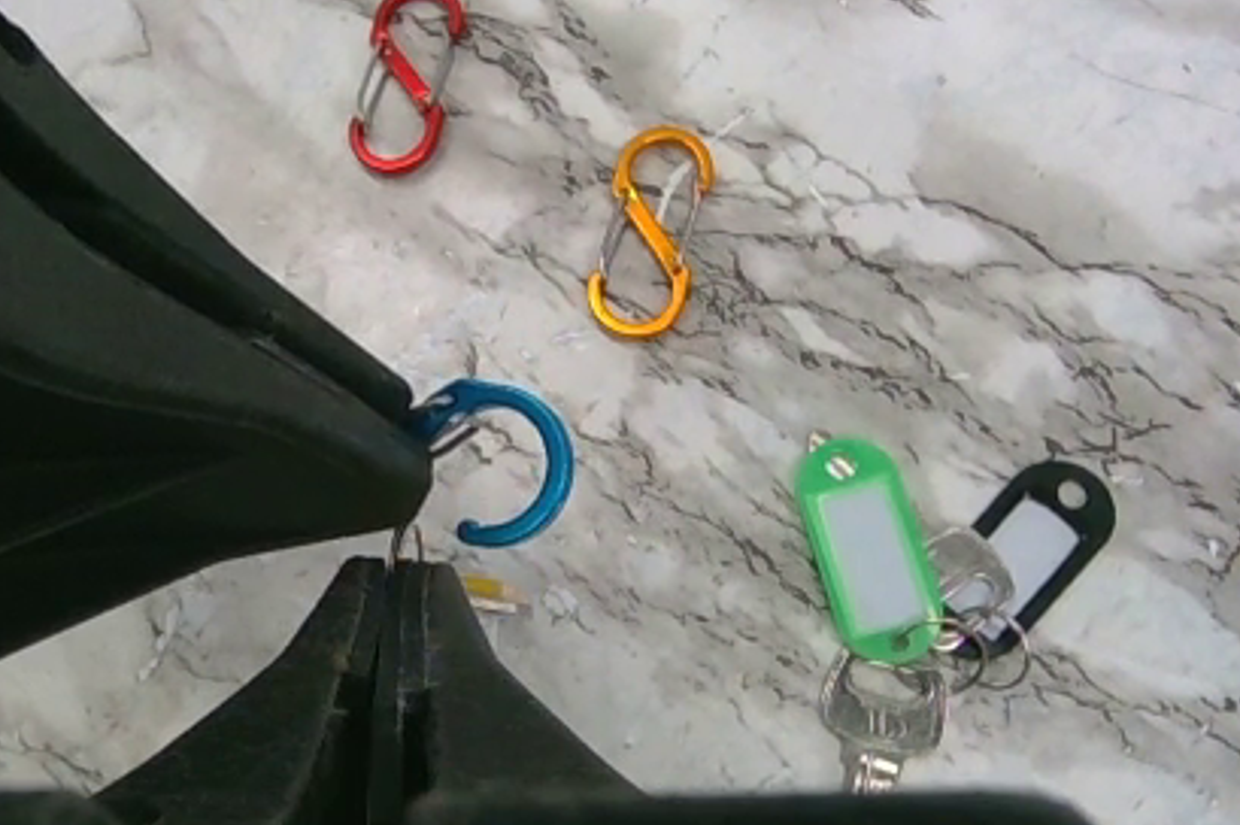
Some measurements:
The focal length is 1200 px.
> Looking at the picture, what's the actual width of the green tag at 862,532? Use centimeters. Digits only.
2.2
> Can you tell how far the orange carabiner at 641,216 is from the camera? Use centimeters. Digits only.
27.3
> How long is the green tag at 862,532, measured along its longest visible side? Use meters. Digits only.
0.049
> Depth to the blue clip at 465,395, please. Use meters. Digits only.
0.164
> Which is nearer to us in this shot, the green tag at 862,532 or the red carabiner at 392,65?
green tag
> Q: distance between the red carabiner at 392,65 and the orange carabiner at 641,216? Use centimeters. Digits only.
7.4
